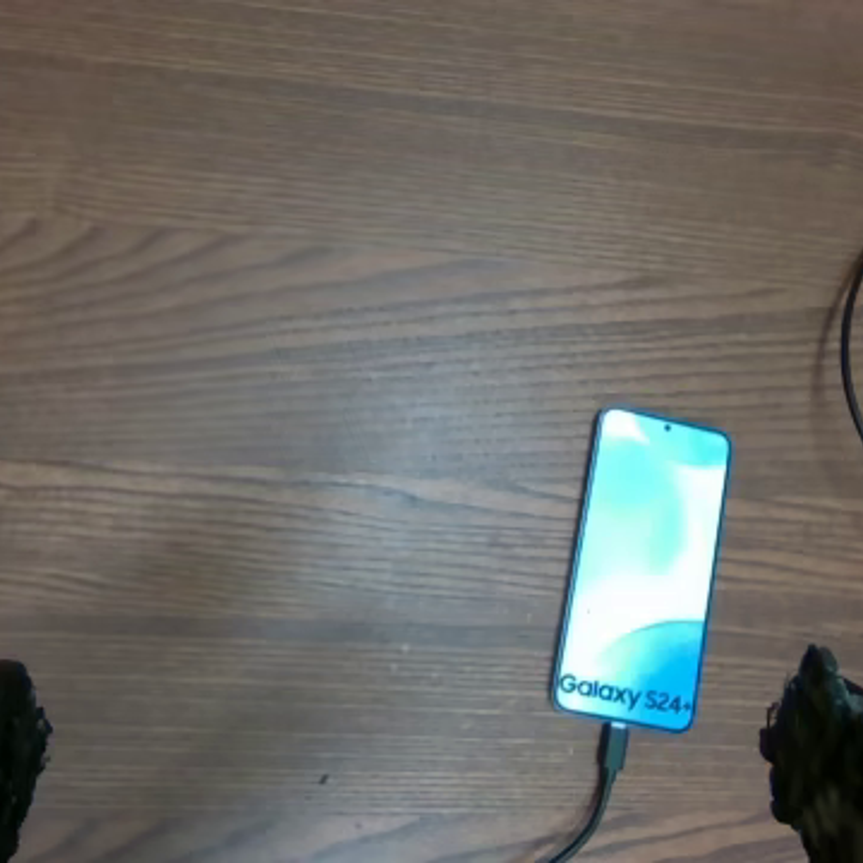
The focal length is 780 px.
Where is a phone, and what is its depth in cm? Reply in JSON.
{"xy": [641, 569], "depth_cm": 40.2}
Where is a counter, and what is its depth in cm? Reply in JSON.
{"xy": [135, 288], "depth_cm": 39.1}
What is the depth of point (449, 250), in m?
0.419
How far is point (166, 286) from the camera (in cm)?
39.4
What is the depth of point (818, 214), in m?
0.457
